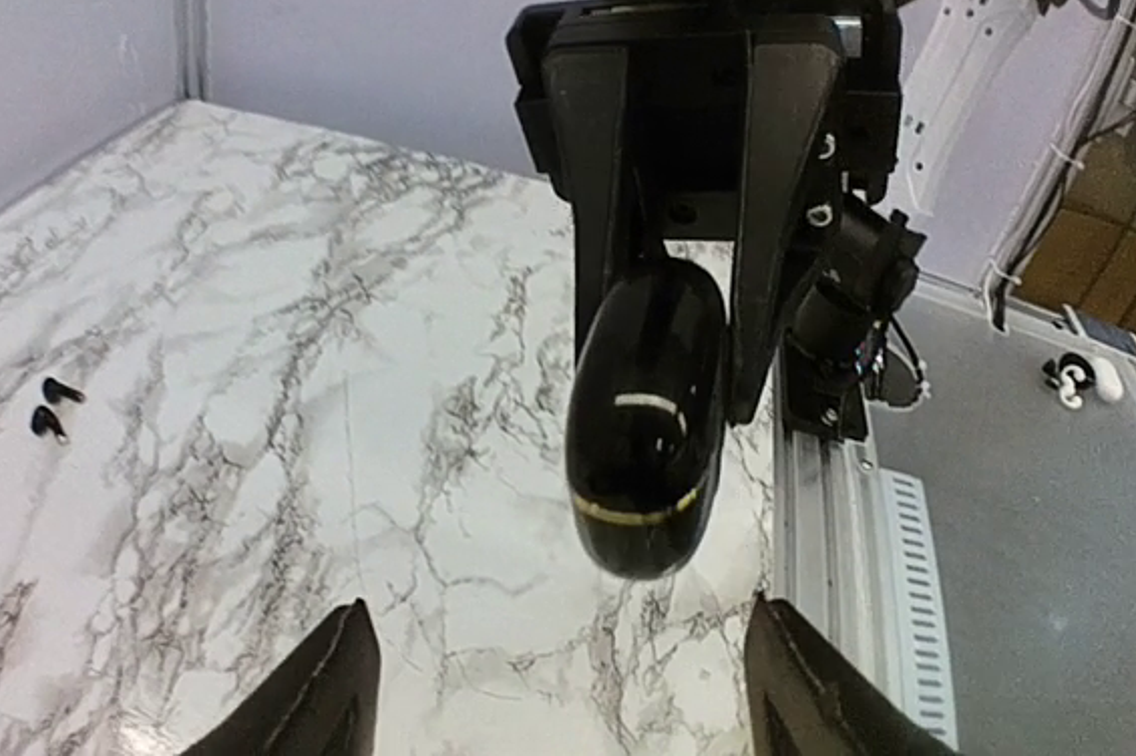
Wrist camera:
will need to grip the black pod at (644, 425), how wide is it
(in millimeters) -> About 24 millimeters, judging by the image.
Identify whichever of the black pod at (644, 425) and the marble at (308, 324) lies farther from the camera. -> The marble is the more distant one.
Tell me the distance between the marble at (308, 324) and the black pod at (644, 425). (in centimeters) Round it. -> Somewhere around 42 centimeters.
